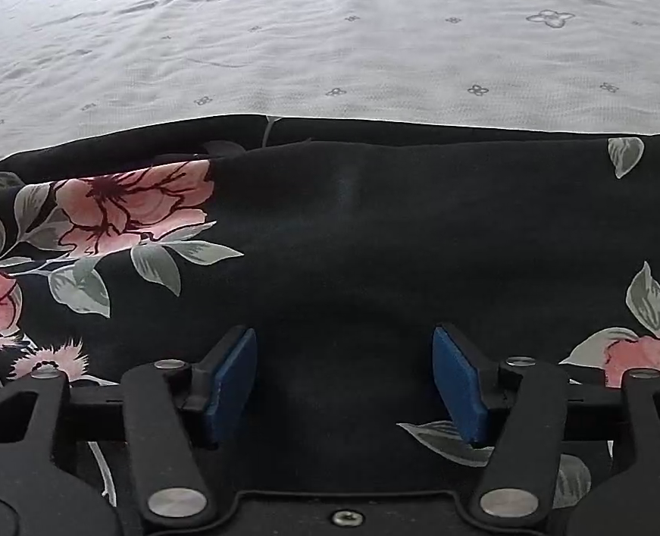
(1) Tell me whether the black floral pants at (350, 255) is closer to the camera than the bed at (426, 43). Return a boolean.
Solution: true
(2) Judging from the image, how far is point (395, 195) from the black floral pants at (350, 255), in cm? No need to be exact. Say it as you would aloud.
Solution: four centimetres
(3) Pick the nearer of point (395, 195) and point (30, 350).
Solution: point (30, 350)
(4) the depth at point (383, 457), in cm? No need to be exact. Say it as you would aloud.
Solution: fourteen centimetres
